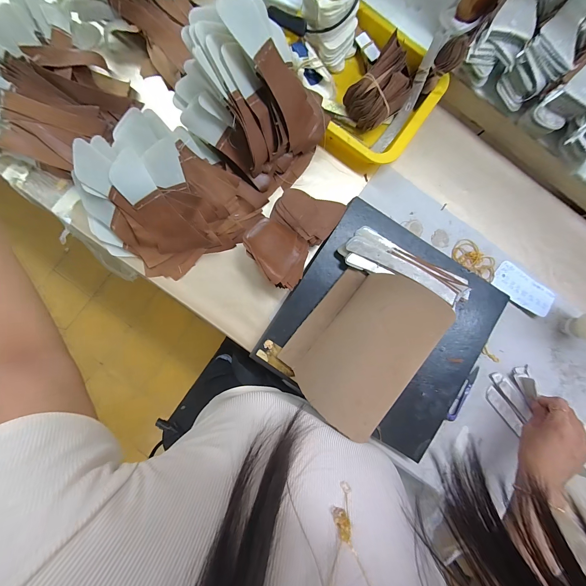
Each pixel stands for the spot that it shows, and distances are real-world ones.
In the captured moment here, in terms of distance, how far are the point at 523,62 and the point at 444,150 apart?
0.129m

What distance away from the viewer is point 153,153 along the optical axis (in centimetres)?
35.2

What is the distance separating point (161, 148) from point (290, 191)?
17.9 cm

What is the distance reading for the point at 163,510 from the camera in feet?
0.512

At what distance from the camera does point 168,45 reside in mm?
408

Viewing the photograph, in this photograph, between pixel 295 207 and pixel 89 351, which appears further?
pixel 89 351

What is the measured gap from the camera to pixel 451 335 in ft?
1.391

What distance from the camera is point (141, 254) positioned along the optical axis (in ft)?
1.368

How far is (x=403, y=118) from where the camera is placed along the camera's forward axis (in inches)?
17.29

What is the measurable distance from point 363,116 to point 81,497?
1.692 ft

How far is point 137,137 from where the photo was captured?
1.124ft

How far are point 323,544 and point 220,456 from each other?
90 mm

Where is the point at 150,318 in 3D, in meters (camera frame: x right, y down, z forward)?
(-0.597, 0.106, 1.114)

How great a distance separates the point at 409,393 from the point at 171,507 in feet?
1.192

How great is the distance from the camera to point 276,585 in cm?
14.2

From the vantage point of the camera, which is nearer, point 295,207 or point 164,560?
point 164,560

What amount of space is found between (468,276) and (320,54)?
1.393ft

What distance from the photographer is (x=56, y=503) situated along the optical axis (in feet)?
0.453

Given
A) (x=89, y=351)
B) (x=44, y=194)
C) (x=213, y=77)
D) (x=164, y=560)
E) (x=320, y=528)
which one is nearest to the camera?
(x=164, y=560)

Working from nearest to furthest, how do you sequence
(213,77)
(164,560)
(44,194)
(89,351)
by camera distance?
1. (164,560)
2. (213,77)
3. (44,194)
4. (89,351)

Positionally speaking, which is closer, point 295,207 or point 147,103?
point 295,207

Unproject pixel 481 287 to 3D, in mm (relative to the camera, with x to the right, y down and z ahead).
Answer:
(302, -10, 426)

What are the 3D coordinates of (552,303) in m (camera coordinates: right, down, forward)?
(0.432, 0.018, 0.445)
